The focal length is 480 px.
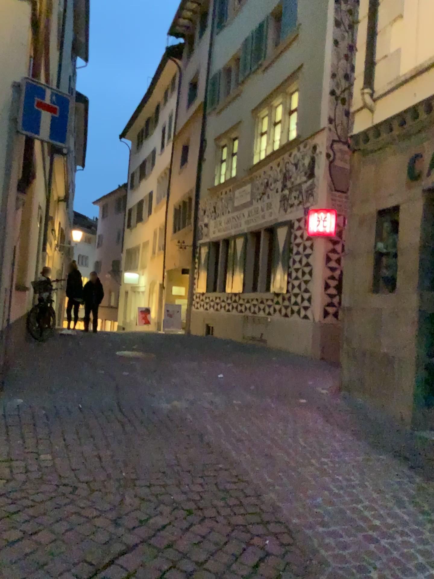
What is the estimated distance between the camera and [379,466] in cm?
385

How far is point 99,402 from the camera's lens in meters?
4.74

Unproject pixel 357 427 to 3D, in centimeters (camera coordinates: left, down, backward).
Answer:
(-141, 144, -473)

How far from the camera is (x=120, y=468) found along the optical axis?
328 centimetres

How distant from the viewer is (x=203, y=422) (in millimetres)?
4531

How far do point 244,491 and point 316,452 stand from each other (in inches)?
42.5

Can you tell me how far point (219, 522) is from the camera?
108 inches

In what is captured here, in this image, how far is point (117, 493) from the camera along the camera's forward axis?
2910 mm

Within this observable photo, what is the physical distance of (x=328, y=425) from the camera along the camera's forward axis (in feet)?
15.6

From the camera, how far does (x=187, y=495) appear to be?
3.01 meters

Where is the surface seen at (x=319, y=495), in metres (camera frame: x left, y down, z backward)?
(-0.70, 1.45, -3.25)

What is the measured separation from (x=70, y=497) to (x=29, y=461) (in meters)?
0.59

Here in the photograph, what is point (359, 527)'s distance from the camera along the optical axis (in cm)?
289

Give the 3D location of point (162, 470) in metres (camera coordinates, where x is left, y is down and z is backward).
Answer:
(0.38, 1.32, -3.34)
